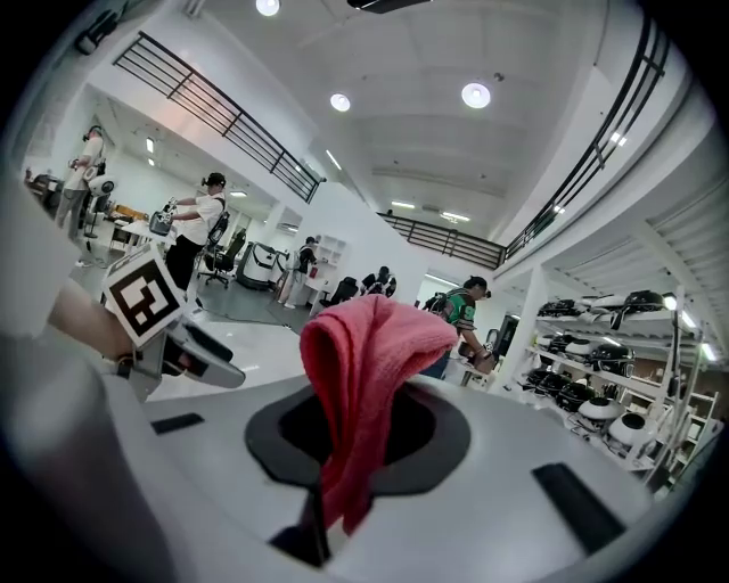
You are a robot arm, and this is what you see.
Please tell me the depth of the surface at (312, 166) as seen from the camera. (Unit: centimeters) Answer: about 496 centimetres
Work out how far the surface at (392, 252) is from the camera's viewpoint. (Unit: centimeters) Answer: about 363 centimetres
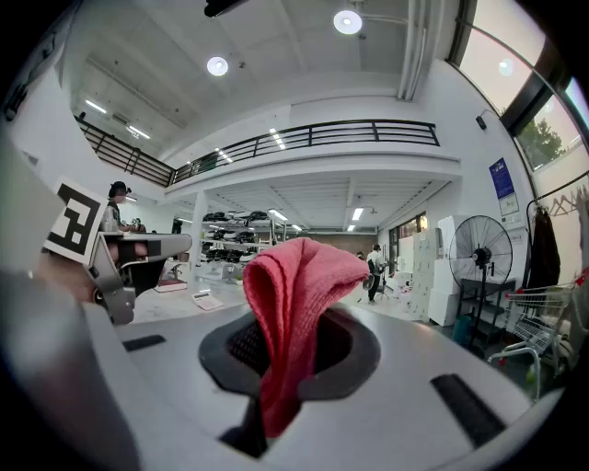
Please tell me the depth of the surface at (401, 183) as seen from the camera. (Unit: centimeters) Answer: about 252 centimetres
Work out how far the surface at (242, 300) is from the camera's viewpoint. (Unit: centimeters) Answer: about 78 centimetres
